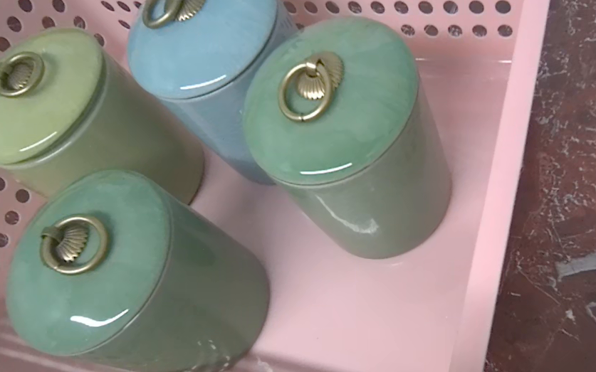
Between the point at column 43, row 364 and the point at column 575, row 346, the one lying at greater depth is the point at column 43, row 364.
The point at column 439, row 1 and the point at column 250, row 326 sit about 19.7 cm from each other.
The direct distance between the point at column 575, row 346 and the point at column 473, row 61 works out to 17.2 cm.
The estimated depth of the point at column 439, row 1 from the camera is 27.3 cm.
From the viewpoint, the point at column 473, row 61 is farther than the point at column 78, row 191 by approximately 4.3 cm.
